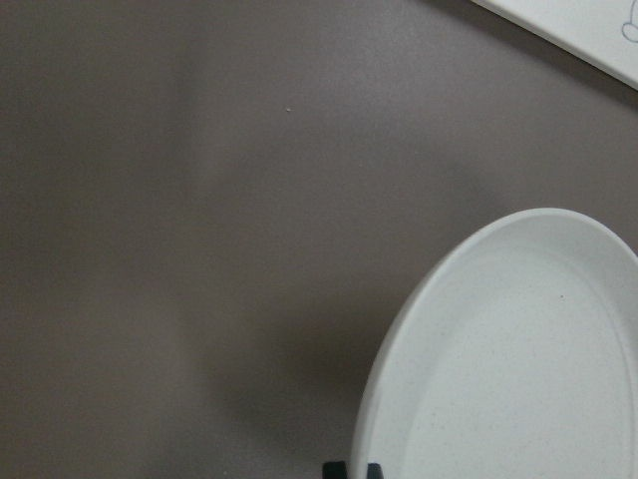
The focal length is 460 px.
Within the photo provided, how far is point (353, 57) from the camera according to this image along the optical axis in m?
0.246

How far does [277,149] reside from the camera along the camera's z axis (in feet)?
0.765

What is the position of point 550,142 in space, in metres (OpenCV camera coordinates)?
(0.144, -0.062, 0.289)

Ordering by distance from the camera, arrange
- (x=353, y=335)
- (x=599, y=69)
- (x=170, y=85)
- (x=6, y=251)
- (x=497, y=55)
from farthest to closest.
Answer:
(x=599, y=69), (x=497, y=55), (x=353, y=335), (x=170, y=85), (x=6, y=251)

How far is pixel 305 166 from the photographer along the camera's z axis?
0.780 ft

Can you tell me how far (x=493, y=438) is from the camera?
0.653ft

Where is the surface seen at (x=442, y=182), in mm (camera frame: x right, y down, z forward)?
(70, -34, 264)

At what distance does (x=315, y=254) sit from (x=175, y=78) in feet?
0.355

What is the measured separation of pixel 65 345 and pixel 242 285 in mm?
81

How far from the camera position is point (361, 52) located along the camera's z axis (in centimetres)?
24.8

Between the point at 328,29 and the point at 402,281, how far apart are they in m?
0.139

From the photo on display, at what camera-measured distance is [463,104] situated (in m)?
0.268

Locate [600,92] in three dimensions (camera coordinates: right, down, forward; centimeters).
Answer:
(18.4, -9.8, 30.2)

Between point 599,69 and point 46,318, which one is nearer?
point 46,318

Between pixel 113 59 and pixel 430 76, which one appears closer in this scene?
pixel 113 59

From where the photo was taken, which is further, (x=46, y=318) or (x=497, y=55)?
(x=497, y=55)

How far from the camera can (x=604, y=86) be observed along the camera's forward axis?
0.995 ft

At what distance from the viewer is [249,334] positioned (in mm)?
228

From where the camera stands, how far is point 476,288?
195mm

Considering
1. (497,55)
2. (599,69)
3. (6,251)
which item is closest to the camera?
(6,251)

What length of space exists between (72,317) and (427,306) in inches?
6.02

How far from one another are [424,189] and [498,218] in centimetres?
5.3

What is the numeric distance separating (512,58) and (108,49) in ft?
0.738
